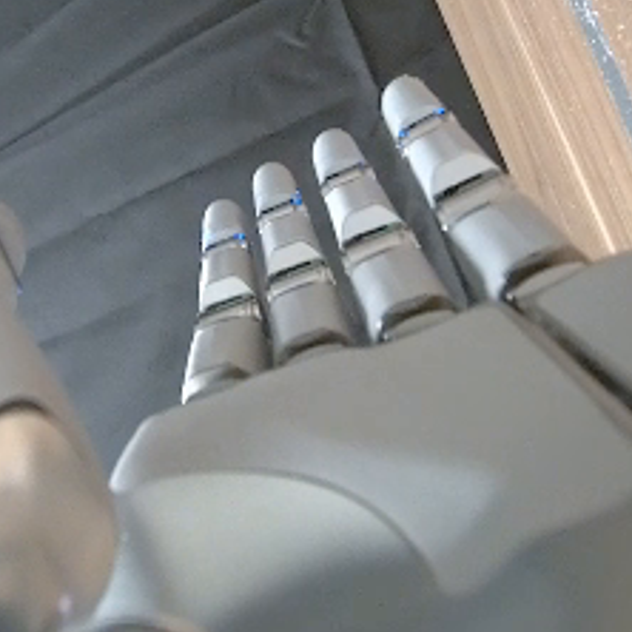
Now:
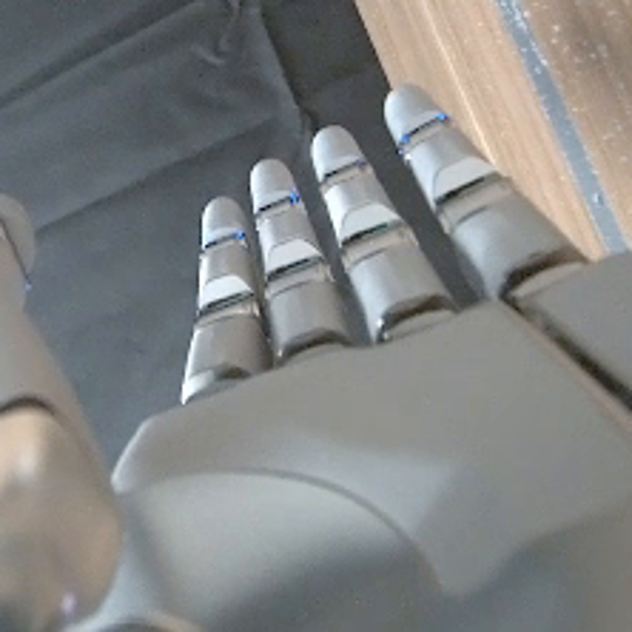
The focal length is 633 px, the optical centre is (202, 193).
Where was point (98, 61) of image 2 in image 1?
[191, 45]
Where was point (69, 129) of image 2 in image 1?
[166, 107]
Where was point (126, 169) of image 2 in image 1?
[218, 142]
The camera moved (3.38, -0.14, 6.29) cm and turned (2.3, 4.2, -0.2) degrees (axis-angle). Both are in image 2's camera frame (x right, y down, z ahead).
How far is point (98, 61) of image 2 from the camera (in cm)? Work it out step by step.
Same point in image 1: (191, 45)
Lens distortion: small, but non-square pixels can throw off triangulation
Depth ≈ 53.4 cm
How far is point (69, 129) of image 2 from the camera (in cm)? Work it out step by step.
Same point in image 1: (166, 107)
Lens distortion: small, but non-square pixels can throw off triangulation
Depth ≈ 53.6 cm
